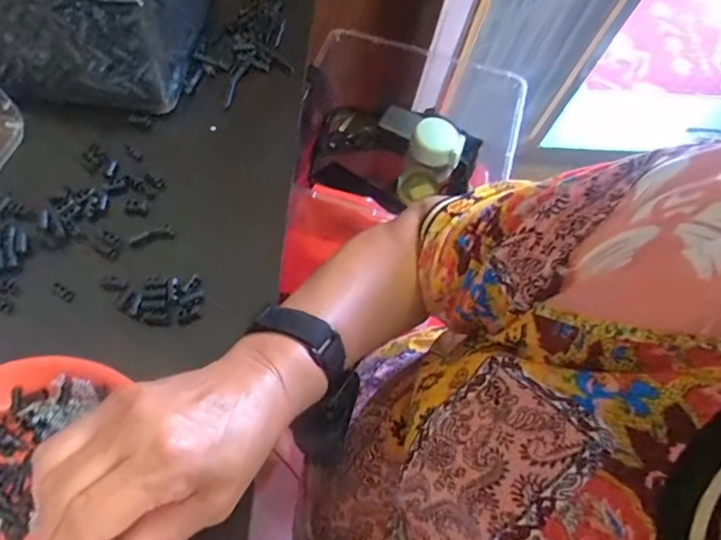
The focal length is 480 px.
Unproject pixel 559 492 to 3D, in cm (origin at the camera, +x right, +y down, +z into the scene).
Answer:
(9.0, 10.2, 22.8)

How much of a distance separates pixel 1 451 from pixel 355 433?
0.834 ft

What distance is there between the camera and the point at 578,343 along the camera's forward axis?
0.772 feet

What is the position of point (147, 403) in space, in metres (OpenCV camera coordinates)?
(-0.099, 0.062, 0.215)

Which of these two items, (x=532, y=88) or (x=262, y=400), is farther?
(x=532, y=88)

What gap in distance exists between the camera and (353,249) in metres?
0.369

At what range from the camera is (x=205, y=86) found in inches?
18.96

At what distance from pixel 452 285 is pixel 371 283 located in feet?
0.185

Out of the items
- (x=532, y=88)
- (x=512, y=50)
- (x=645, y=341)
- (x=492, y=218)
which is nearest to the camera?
(x=645, y=341)

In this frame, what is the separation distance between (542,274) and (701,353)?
0.076m

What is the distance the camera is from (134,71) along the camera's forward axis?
17.05 inches

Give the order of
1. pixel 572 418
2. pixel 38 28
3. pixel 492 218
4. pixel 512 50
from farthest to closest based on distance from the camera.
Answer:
pixel 512 50 > pixel 38 28 > pixel 492 218 > pixel 572 418

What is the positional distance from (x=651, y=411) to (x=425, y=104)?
656 millimetres

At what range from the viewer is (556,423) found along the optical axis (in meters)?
0.242

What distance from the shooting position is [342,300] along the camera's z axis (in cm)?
34.0

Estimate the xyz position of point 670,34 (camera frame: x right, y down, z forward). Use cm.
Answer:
(99.4, -76.6, 165.7)

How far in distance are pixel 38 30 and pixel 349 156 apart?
0.476m

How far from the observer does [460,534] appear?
0.836ft

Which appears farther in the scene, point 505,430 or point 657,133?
point 657,133

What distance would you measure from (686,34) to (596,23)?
3.323 feet

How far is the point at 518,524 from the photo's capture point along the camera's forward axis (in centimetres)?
23.5

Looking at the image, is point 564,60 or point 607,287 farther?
point 564,60

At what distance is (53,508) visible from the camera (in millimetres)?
191
